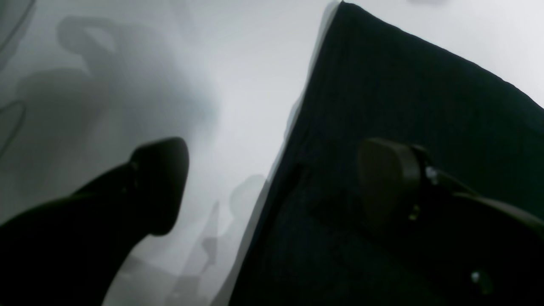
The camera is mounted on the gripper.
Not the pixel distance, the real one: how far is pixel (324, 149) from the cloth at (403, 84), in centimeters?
10.9 centimeters.
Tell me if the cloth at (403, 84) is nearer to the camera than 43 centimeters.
Yes.
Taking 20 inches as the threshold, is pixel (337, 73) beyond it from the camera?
No.
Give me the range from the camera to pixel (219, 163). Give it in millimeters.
201 millimeters.
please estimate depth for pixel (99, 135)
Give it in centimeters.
19.7 centimeters.
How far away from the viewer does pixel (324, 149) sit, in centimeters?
21.1 centimeters.
